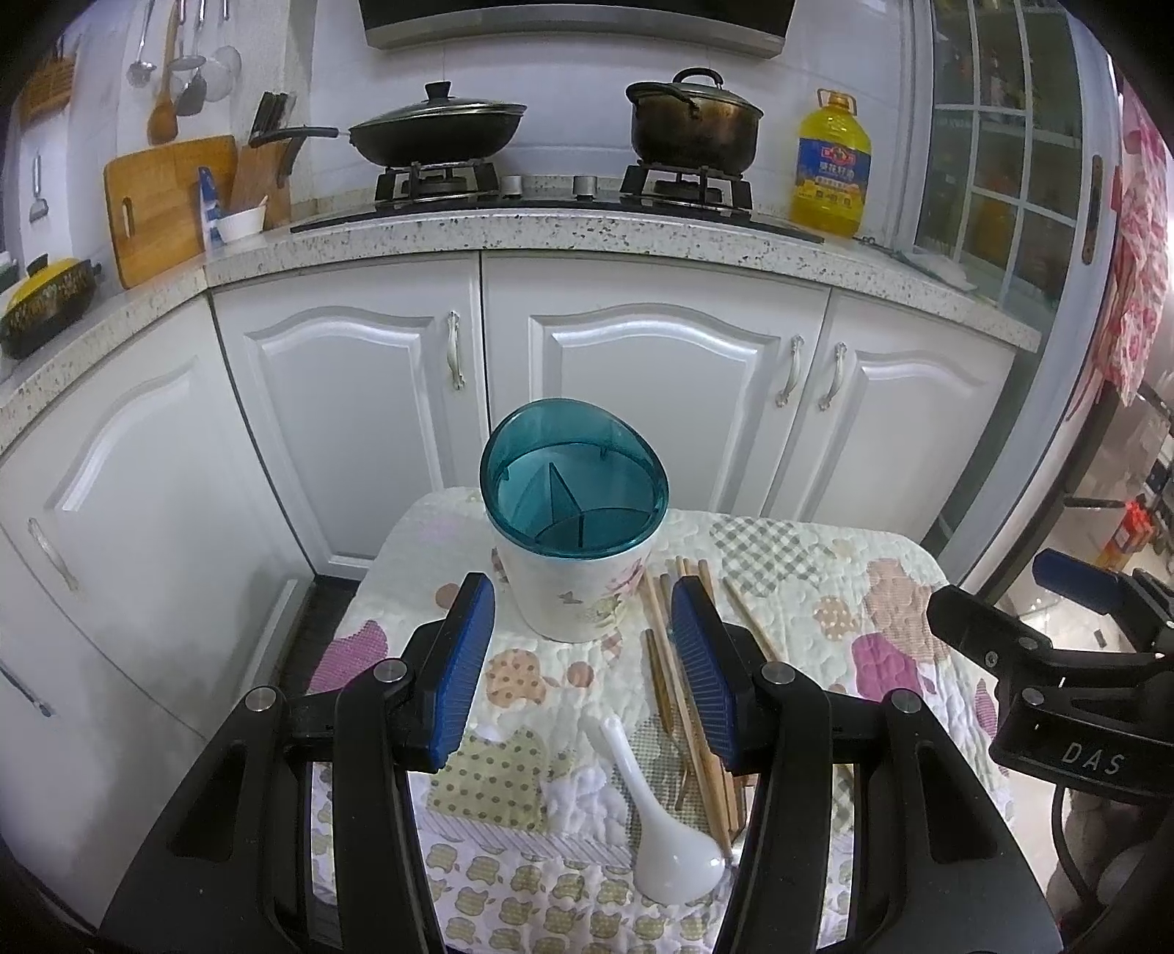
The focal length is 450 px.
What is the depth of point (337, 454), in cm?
67.0
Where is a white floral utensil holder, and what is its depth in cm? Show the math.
Position in the image: (569, 580)
Edge pixels: (480, 485), (649, 554)
Apparent size = sqrt((649 - 480)**2 + (554 - 485)**2) = 183 px
True size ~ 11.2 cm
Distance = focal length * true size / apparent size = 450 * 11.2 / 183 = 27.5 cm
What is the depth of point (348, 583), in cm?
89.9
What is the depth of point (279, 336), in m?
0.531
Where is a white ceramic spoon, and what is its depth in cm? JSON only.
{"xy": [657, 823], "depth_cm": 21.8}
